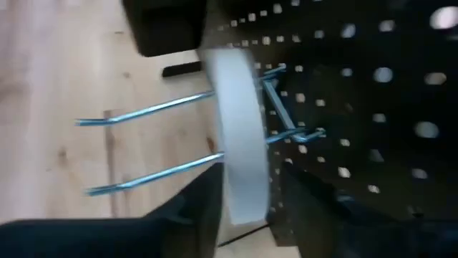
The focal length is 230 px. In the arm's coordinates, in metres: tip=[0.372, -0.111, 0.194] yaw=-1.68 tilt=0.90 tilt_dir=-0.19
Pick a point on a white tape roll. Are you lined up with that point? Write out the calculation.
White tape roll: pixel (227, 64)
Going straight down, the gripper lands at: (251, 169)
Offset right in the image ≈ -0.013 m
Offset up in the image ≈ 0.040 m
Image right, in the arm's axes = (cos(yaw), sin(yaw)) = (cos(-1.68), sin(-1.68)) = (-0.109, -0.994)
Image up, in the arm's axes = (-sin(yaw), cos(yaw)) = (0.994, -0.109)
Move = offset right * image right + offset up * image up = -0.013 * (-0.109, -0.994) + 0.040 * (0.994, -0.109) = (0.041, 0.009) m
New position = tip + move = (0.372, -0.111) + (0.041, 0.009) = (0.413, -0.102) m
Distance to move = sqrt(0.041^2 + 0.009^2) = 0.042 m
Lined up (within 0.02 m)? 0.042 >= 0.02, so no
